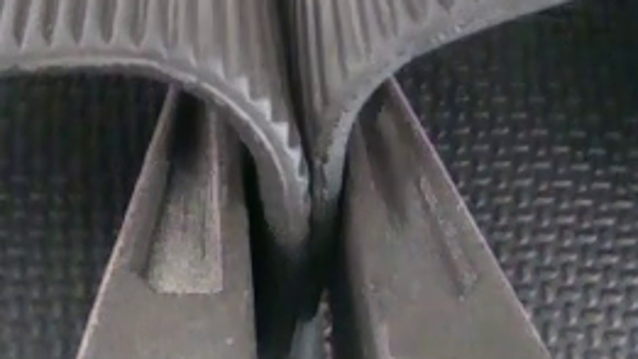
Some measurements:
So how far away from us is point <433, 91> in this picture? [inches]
4.8in
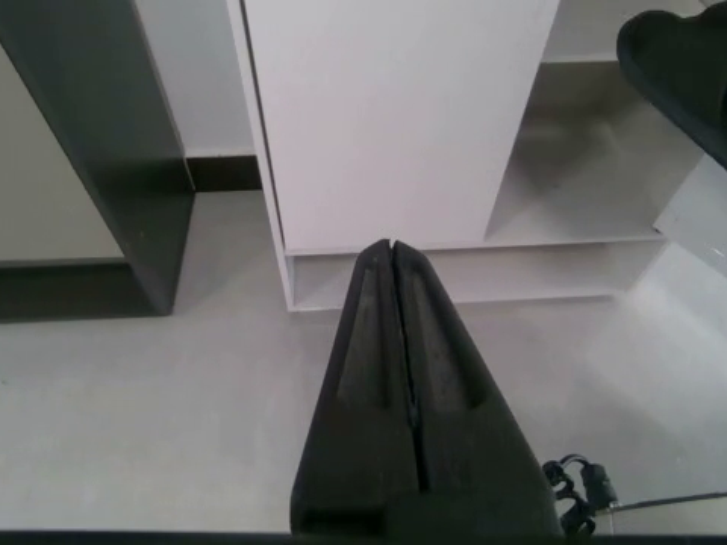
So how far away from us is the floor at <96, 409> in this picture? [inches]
22.4in
